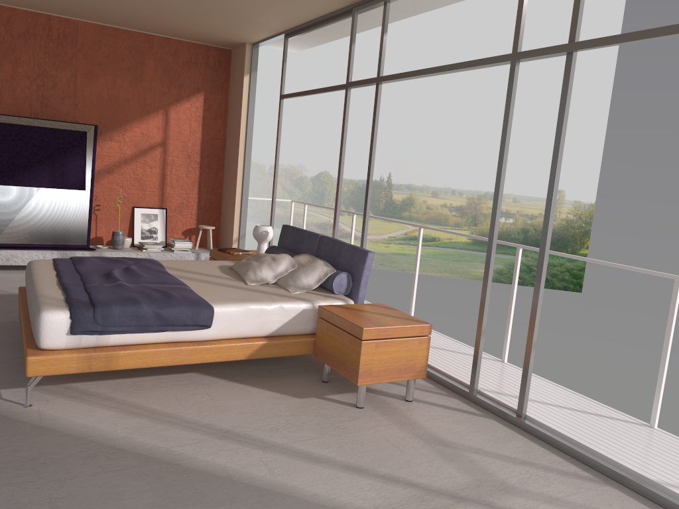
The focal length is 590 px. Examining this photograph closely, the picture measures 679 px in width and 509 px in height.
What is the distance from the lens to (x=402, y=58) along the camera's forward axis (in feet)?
78.6

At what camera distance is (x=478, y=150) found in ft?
78.3

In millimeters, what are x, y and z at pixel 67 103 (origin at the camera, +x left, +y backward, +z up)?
(3481, -7520, 1929)

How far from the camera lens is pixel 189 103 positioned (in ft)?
27.1

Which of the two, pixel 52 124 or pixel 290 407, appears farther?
pixel 52 124

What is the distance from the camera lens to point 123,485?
2.74m

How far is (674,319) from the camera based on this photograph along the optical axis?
3731 mm

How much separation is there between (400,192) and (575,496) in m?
22.0

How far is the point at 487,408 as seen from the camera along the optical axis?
160 inches

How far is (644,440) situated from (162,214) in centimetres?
663

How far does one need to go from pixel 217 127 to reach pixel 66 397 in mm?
5575

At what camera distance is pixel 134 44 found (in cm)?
780

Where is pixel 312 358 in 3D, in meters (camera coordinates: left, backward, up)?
(0.22, -4.85, -0.86)

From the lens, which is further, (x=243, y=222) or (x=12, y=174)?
(x=243, y=222)

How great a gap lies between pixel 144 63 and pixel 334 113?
1731 cm

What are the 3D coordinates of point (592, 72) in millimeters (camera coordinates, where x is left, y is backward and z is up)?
(-9800, -22780, 7051)

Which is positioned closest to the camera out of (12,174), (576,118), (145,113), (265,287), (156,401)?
(156,401)

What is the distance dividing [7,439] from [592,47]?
152 inches

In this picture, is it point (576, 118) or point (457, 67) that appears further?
point (576, 118)

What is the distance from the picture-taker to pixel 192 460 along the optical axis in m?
3.02

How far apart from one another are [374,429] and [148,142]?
5907 mm

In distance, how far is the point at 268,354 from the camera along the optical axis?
4.19 metres

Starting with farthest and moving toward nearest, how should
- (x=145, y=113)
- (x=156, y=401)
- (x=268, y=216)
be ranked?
(x=268, y=216) > (x=145, y=113) > (x=156, y=401)
